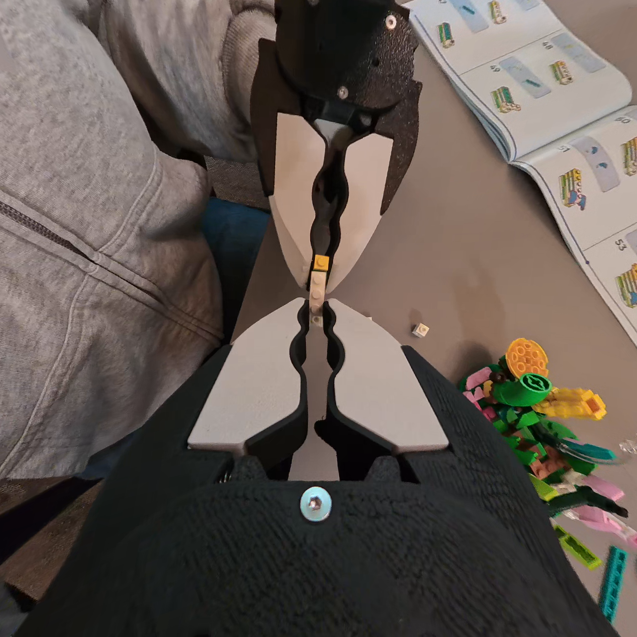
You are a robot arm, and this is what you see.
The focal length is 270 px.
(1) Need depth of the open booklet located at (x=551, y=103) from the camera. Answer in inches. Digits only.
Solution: 9.3
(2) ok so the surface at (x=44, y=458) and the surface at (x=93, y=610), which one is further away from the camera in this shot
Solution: surface at (x=44, y=458)
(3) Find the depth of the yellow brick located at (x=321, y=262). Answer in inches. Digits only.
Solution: 5.9
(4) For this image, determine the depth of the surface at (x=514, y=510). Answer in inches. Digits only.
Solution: 2.1
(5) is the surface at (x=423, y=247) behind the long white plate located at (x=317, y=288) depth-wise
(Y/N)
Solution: Y
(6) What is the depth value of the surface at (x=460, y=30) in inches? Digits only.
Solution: 10.3
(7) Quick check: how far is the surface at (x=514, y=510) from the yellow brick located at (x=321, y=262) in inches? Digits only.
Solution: 4.9
